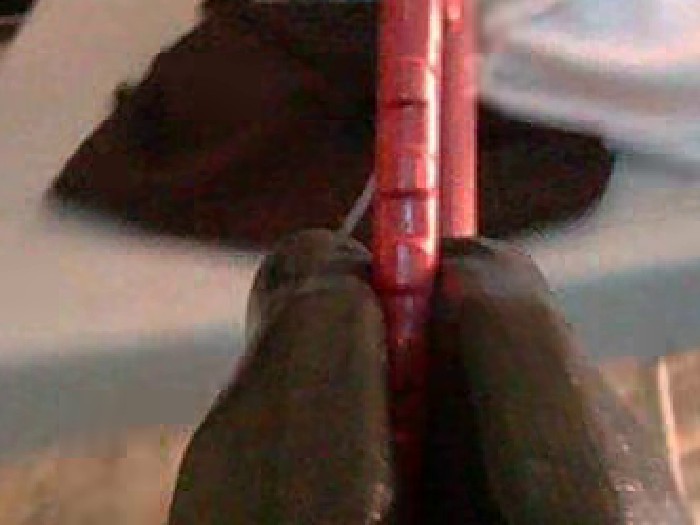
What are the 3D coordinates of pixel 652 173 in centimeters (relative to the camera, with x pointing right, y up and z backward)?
(11.3, 3.3, -32.0)

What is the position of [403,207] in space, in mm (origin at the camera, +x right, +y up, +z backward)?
(5, 5, -85)

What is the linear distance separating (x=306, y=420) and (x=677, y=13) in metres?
0.302

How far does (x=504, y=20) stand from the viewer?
348 millimetres

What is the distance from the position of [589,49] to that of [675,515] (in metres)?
0.296

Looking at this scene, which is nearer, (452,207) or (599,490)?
(599,490)

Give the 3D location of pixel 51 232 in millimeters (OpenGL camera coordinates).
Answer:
(-110, 11, -314)

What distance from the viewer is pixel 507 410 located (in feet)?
0.212

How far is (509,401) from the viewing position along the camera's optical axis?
6.5 centimetres

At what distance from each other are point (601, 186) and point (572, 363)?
0.258m

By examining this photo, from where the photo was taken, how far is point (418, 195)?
8.6cm

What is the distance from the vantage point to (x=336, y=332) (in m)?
0.071

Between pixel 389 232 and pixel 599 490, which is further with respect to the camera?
pixel 389 232

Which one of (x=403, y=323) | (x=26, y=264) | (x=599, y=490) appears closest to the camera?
(x=599, y=490)

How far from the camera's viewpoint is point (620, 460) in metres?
0.061

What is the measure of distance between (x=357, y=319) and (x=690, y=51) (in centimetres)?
28.8

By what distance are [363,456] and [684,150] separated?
0.296 m

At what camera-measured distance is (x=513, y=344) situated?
2.74 inches

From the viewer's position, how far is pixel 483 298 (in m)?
0.075

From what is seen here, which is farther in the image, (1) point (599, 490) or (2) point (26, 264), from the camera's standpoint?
(2) point (26, 264)

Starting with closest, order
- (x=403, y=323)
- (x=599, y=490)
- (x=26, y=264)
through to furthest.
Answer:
(x=599, y=490)
(x=403, y=323)
(x=26, y=264)

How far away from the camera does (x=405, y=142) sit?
88 mm

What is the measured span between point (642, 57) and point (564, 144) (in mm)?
43
